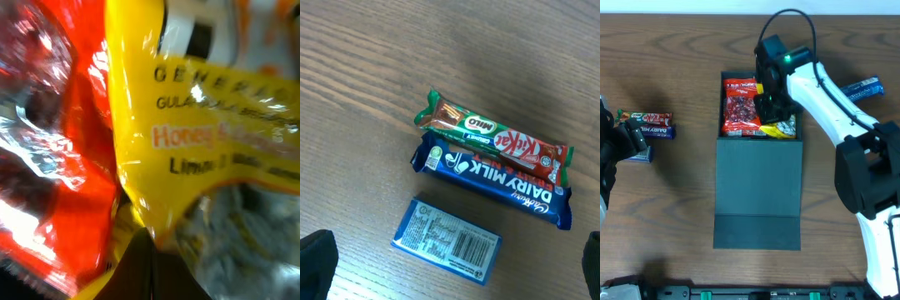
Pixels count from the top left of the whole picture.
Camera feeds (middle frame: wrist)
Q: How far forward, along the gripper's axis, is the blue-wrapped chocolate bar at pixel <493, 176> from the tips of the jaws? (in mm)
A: 120mm
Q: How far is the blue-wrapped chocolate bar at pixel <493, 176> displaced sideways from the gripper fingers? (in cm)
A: 3.0cm right
